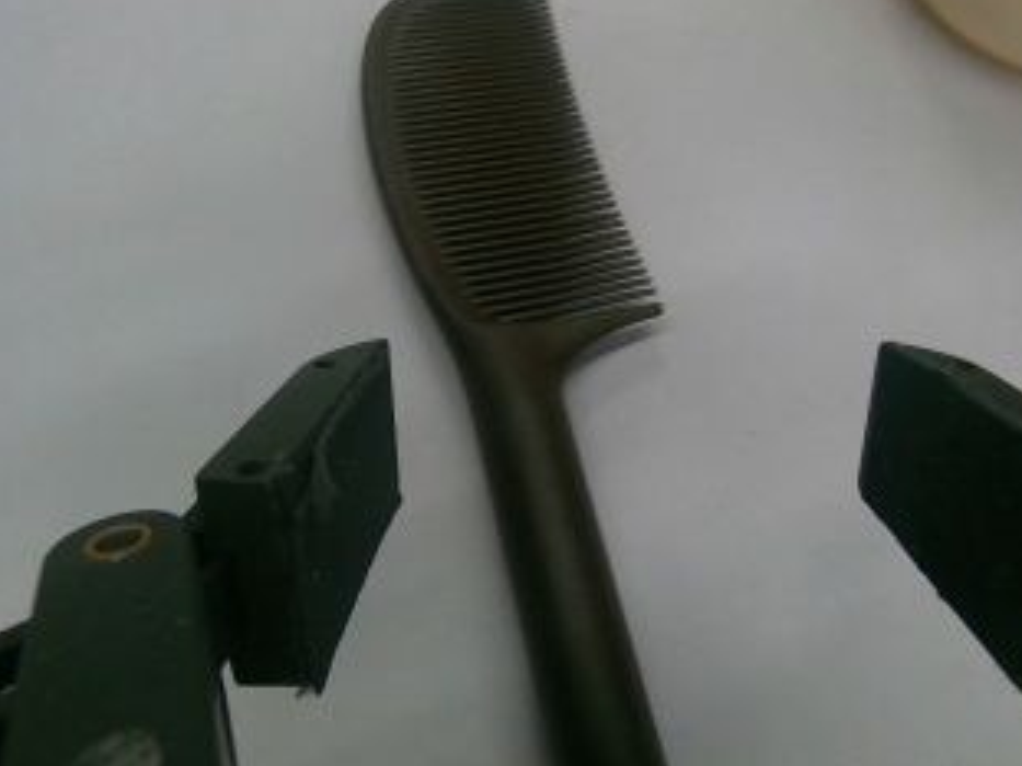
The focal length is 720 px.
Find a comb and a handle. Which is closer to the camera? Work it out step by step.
Comb: pixel (527, 271), depth ≈ 15.4 cm
Handle: pixel (560, 573), depth ≈ 13.3 cm
Depths: 13.3 < 15.4
Closer to the camera: handle
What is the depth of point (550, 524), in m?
0.135
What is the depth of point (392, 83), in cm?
16.9
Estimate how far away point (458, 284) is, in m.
0.151
